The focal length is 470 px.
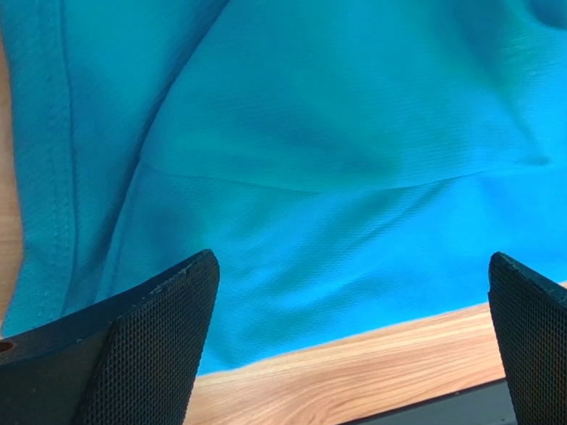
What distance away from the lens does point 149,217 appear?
159mm

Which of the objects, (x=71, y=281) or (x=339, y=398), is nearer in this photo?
(x=71, y=281)

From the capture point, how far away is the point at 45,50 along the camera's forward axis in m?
0.13

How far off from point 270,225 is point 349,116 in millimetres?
48

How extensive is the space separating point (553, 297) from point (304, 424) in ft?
0.62

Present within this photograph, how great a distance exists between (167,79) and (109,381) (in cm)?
8.4

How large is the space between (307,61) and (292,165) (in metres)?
0.04

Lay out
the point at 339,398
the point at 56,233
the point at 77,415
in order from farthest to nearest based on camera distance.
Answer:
the point at 339,398 → the point at 56,233 → the point at 77,415

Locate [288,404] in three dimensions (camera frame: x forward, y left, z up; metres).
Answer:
(0.237, -0.003, -0.095)

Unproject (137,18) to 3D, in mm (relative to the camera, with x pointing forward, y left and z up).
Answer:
(128, 38, 51)

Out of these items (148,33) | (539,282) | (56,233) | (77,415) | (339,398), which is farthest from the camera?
(339,398)

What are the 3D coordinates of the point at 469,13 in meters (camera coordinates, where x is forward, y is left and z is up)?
(0.145, -0.061, 0.066)

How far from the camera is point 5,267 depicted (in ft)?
0.51

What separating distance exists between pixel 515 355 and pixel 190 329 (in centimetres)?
8.5

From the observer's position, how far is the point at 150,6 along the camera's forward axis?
12.7 cm

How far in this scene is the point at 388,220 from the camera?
0.19 meters

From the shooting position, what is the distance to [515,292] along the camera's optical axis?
0.12 meters

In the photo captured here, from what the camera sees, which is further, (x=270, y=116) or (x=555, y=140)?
(x=555, y=140)

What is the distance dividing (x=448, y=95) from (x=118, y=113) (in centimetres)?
10.6

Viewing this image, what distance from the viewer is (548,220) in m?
0.23

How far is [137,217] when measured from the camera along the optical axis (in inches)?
6.20

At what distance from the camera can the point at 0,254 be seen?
0.15 metres

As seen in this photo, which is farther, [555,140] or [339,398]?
[339,398]
